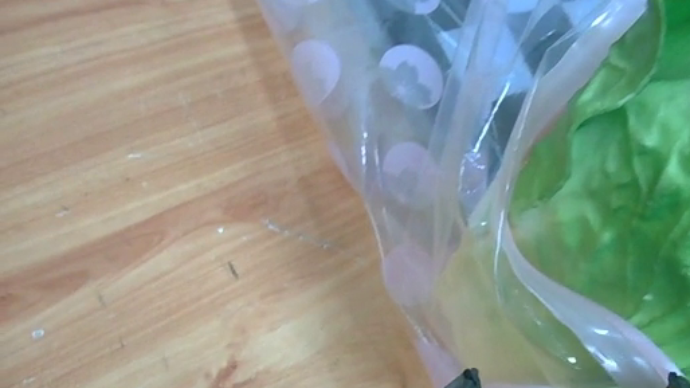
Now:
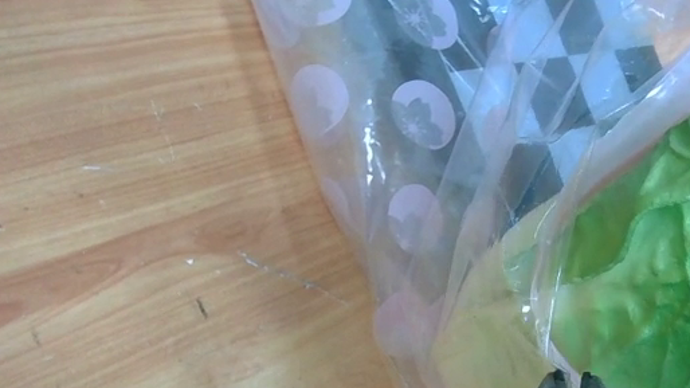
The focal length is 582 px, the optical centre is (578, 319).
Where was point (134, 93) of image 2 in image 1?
[165, 87]
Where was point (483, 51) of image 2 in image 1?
[465, 10]
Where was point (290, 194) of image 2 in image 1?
[305, 164]
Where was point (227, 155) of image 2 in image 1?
[246, 134]
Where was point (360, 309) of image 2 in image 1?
[374, 265]
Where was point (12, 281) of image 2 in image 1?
[80, 254]
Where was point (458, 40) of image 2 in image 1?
[441, 4]
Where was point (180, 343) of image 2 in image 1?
[216, 300]
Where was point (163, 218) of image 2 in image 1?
[195, 193]
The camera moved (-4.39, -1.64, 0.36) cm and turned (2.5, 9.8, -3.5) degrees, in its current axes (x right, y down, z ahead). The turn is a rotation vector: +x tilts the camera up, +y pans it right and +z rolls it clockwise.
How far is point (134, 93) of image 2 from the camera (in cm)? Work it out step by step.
In image 1: (165, 87)
Lens distortion: too large to triangulate
Depth ≈ 20.2 cm
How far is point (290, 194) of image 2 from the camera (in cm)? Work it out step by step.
In image 1: (305, 164)
Lens distortion: small
Without the rotation = (305, 164) rotated by (-2.5, -9.8, 3.5) degrees = (187, 156)
Parallax in x = 187 - 290 = -103 px
Pixels from centre = 187 - 578 = -391 px
Depth = (focal length × move right - pixels from centre × move ahead) / parallax = (582 × (-4.39) - (-391) × 0.36) / (-103) = (-2554.98 - (-140.76)) / (-103) = -2414.22 / (-103) = 23.4 cm
